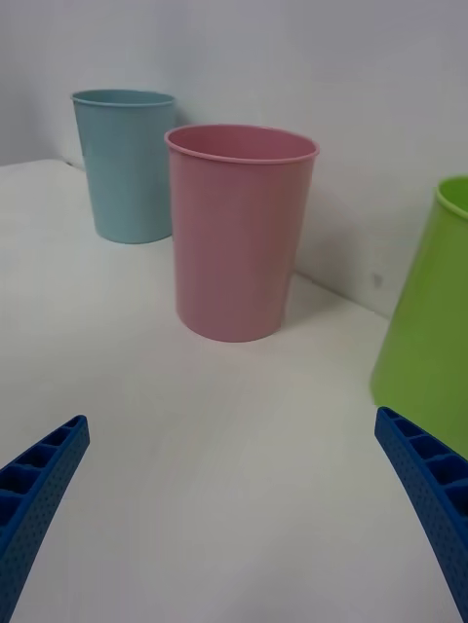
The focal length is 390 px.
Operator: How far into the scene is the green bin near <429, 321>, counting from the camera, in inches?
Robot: 12.3 inches
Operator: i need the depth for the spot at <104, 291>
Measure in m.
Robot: 0.550 meters
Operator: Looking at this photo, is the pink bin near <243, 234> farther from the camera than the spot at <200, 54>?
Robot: No
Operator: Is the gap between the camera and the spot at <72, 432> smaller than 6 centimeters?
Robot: No
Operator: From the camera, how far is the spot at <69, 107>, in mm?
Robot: 903 millimeters
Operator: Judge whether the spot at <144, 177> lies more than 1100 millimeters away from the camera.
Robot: No
